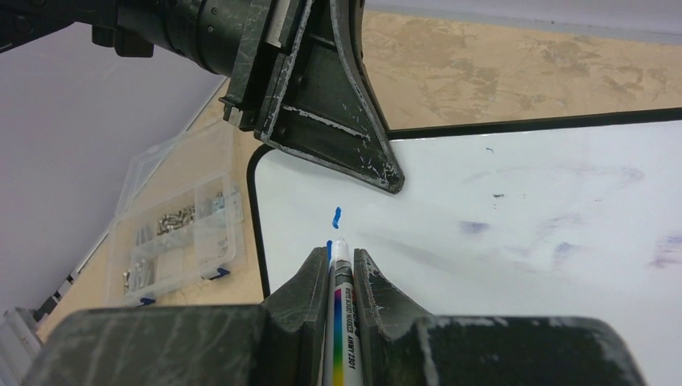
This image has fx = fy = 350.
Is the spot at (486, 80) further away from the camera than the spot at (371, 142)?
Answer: yes
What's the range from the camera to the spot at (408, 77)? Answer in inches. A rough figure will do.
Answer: approx. 19 inches
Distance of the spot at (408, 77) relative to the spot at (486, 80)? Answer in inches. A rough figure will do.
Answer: approx. 4 inches
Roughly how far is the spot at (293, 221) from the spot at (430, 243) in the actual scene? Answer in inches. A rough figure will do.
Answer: approx. 3 inches
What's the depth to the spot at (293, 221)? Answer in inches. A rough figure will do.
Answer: approx. 9 inches
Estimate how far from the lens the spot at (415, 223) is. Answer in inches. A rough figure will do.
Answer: approx. 8 inches
